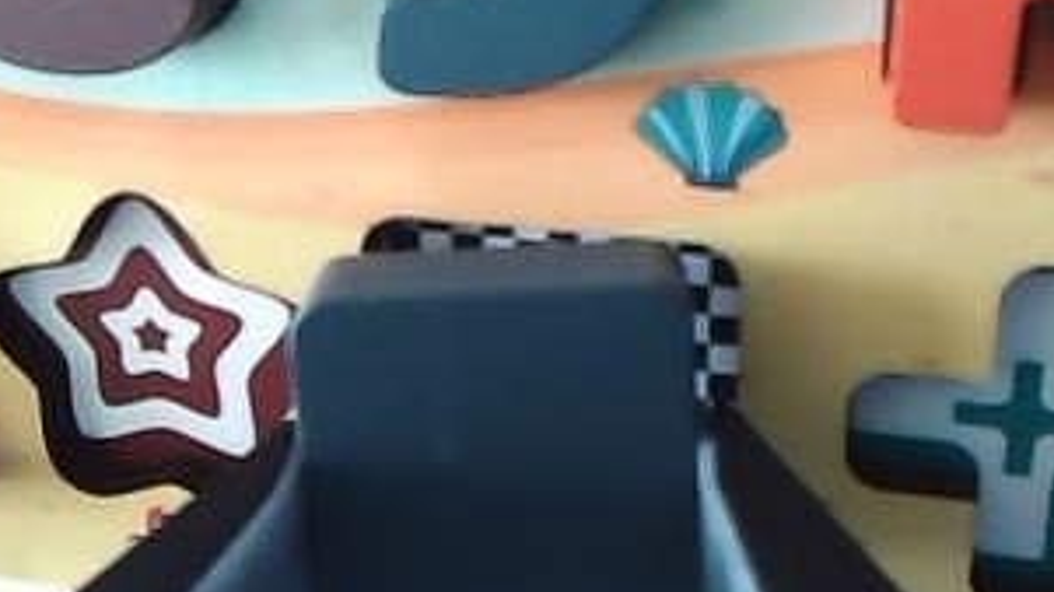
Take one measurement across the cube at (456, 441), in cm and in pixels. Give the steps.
True size ≈ 3.1 cm
Endpoints: (295, 441), (702, 441)
Size in pixels = 702 − 295 = 407 px
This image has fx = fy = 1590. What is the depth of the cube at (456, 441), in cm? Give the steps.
Distance = focal length × true size ÷ size in pixels = 1590 × 3.1 ÷ 407 = 12.1 cm
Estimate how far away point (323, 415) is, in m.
0.12
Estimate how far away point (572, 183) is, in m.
0.13
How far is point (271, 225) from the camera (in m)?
0.14
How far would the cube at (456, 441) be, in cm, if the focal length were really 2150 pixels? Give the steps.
Distance = focal length × true size ÷ size in pixels = 2150 × 3.1 ÷ 407 = 16.4 cm
